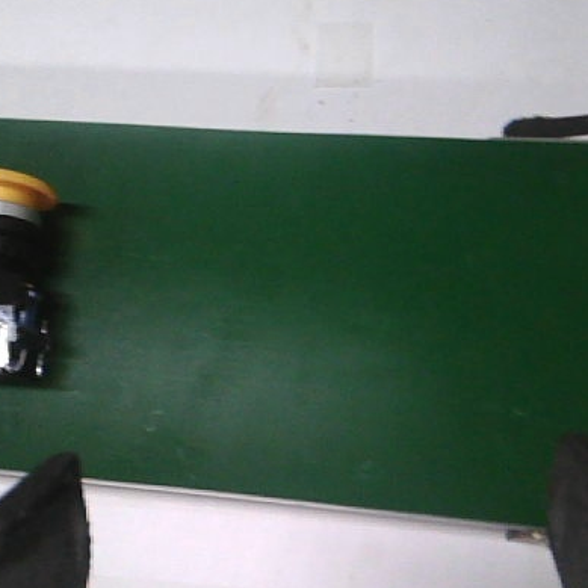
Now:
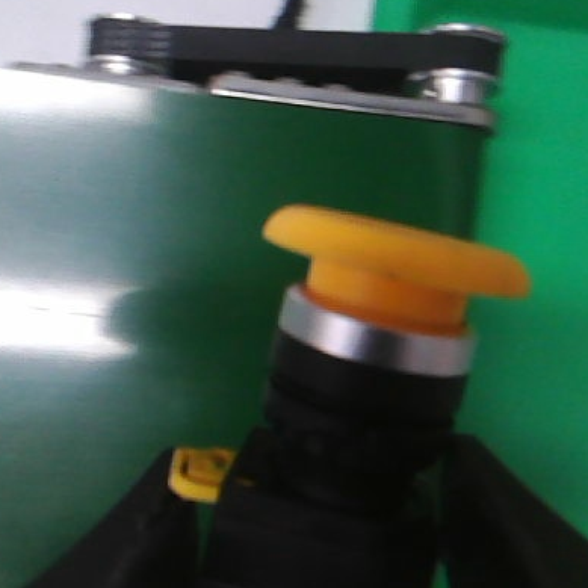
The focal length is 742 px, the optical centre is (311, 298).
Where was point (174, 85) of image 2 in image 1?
[584, 141]
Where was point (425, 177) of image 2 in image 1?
out of view
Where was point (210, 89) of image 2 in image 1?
out of view
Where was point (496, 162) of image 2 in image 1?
out of view
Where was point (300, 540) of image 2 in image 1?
moved
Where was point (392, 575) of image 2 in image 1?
on the gripper
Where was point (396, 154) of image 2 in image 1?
out of view
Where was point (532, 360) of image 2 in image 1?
out of view
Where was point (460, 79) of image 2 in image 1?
out of view
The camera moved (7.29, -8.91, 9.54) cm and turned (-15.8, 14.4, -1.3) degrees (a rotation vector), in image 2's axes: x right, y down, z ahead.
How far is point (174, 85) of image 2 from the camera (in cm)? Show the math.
In image 1: (584, 141)
Lens distortion: small
Corrected for the turn = (584, 141) rotated by (15.8, -14.4, 1.3) degrees = (408, -71)
Disparity in x = 408 - 174 = 234 px
Pixels from centre = 408 - 311 = 97 px
Depth = (focal length · move right - pixels from centre · move ahead) / disparity = (742 · 7.29 - 97 · 9.54) / 234 = (5409.18 - 925.38) / 234 = 4483.8 / 234 = 19.2 cm
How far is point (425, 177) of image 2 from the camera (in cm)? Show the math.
In image 1: out of view, so can't triangulate
Depth ≈ 20.4 cm
